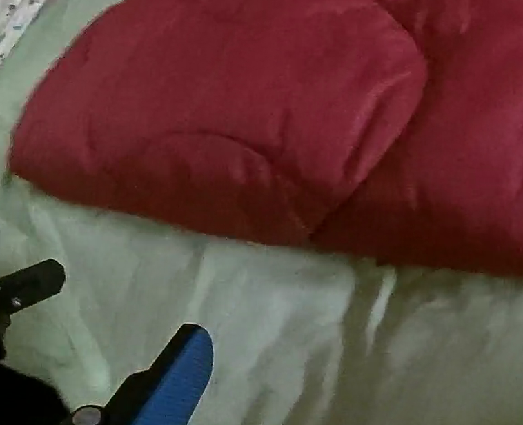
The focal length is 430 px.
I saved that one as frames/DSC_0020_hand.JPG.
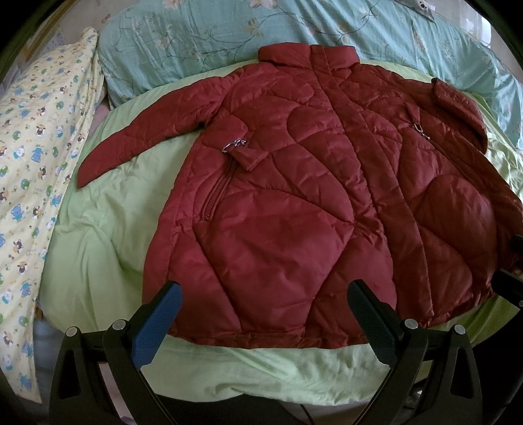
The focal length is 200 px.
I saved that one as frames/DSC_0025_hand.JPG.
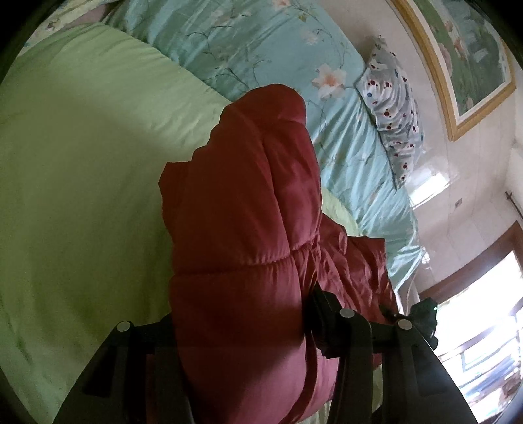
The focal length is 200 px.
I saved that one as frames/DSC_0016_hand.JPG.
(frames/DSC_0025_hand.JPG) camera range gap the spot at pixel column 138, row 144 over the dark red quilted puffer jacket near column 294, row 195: 140 millimeters
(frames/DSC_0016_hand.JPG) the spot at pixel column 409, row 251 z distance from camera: 1126 millimeters
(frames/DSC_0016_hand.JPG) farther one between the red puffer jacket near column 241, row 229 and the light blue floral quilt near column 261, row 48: the light blue floral quilt
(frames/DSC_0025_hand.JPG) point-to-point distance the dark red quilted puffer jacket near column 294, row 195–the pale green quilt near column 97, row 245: 342 millimeters
